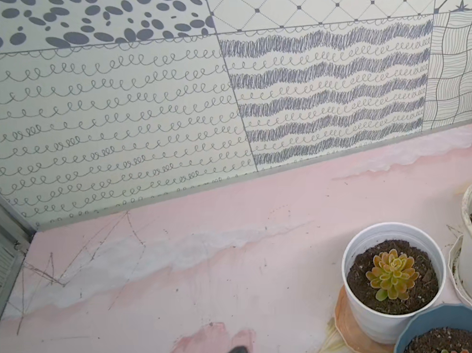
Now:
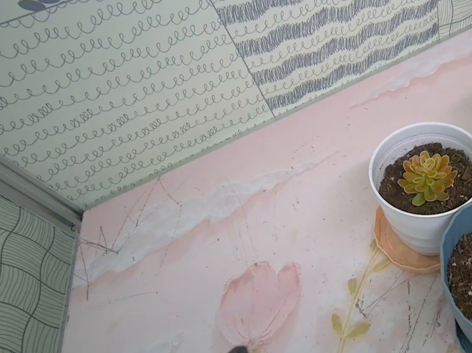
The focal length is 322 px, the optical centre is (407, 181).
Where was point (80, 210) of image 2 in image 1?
[30, 230]
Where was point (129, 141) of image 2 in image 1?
[107, 171]
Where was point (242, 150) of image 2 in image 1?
[220, 200]
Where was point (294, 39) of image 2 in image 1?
[293, 110]
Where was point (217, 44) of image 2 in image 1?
[221, 102]
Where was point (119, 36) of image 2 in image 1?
[131, 80]
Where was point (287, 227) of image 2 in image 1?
[250, 289]
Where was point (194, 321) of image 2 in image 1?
out of view
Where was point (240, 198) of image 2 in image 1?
[208, 250]
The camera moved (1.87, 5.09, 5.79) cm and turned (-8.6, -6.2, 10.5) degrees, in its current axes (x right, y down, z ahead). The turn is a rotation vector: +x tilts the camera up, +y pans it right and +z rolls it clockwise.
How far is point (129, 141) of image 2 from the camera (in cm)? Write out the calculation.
Match in image 1: (107, 171)
Lens distortion: small
With the camera's turn undone = (107, 171) rotated by (8.6, 6.2, -10.5) degrees = (164, 173)
Parallax in x = 164 - 129 = 35 px
Pixels from centre = 164 - 407 = -243 px
Depth = (focal length · move right - pixels from centre · move ahead) / parallax = (322 · 1.87 - (-243) · 5.79) / 35 = (602.14 - (-1406.97)) / 35 = 2009.11 / 35 = 57.4 cm
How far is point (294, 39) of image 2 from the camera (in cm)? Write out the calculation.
Match in image 1: (293, 110)
Lens distortion: small, but non-square pixels can throw off triangulation
Depth by eye ≈ 60.1 cm
